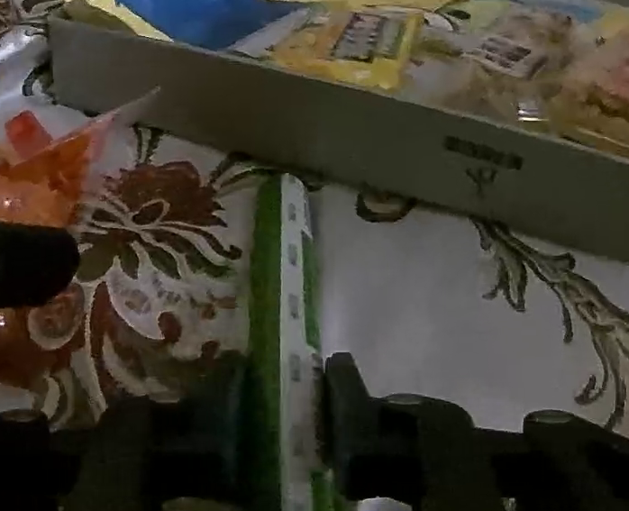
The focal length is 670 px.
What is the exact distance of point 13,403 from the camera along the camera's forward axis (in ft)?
0.483

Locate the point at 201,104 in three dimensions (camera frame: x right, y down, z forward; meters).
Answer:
(-0.039, -0.052, 0.225)

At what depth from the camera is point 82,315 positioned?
172mm

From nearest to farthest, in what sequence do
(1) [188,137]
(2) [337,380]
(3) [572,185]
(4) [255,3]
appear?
(2) [337,380]
(3) [572,185]
(1) [188,137]
(4) [255,3]

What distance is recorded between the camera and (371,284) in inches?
7.67

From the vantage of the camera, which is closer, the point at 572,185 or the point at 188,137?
the point at 572,185

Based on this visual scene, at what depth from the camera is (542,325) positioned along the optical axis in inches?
7.29

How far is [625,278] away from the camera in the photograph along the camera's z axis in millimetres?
196

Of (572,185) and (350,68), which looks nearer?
(572,185)

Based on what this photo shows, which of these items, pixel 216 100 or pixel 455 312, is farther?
pixel 216 100

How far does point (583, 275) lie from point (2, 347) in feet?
0.551

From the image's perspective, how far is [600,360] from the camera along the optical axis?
176mm

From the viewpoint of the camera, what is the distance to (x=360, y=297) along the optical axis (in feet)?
0.626

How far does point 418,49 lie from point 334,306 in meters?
0.128

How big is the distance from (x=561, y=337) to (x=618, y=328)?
1.9 centimetres

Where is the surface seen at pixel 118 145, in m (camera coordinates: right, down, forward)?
(-0.070, -0.039, 0.232)

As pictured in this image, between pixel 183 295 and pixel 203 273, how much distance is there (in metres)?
0.010

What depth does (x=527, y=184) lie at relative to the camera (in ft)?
0.644

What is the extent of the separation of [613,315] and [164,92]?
16.6 centimetres

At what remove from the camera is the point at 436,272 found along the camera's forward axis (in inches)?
7.80

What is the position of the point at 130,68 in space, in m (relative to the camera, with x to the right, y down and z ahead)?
(-0.065, -0.066, 0.227)

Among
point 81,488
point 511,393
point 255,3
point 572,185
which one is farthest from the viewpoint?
point 255,3

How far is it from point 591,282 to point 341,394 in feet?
0.391
